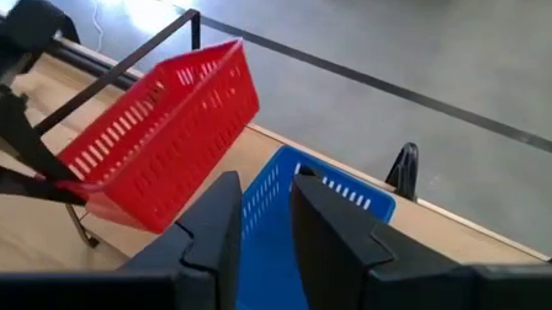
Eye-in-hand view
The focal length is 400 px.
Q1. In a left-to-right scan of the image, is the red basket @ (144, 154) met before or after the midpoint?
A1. before

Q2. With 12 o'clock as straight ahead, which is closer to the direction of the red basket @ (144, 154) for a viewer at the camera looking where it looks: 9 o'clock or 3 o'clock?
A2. 9 o'clock

